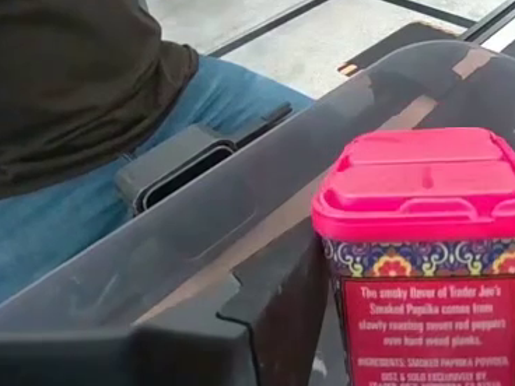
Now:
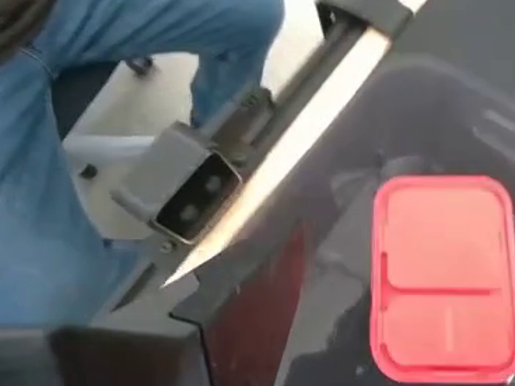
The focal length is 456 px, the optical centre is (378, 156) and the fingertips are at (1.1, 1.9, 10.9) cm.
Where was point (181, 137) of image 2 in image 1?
[196, 131]
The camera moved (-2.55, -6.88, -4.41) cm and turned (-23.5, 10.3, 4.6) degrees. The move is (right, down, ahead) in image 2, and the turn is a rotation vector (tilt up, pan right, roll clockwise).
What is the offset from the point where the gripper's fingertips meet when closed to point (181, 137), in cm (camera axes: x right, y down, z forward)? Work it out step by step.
In image 1: (196, 131)
Lens distortion: small
With the camera's turn undone = (196, 131) rotated by (23.5, -10.3, -4.6) degrees = (52, -64)
Parallax in y = -64 − 137 = -201 px
Pixels from centre = -64 − 156 = -220 px
Depth = (focal length × move down − pixels from centre × move ahead) ÷ parallax = (456 × (-6.88) − (-220) × (-4.41)) ÷ (-201) = (-3137.28 − 970.2) ÷ (-201) = -4107.48 ÷ (-201) = 20.4 cm
Right of the camera = (x − centre x) × depth ÷ focal length = (181 − 378) × 20.4 ÷ 456 = -8.8 cm
Down from the camera = (y − centre y) × depth ÷ focal length = (137 − 156) × 20.4 ÷ 456 = -0.8 cm
Offset = (right, down, depth) − fingertips = (-8.8, -0.8, 20.4) − (1.1, 1.9, 10.9) = (-9.9, -2.7, 9.5) cm
Between the fingers? no
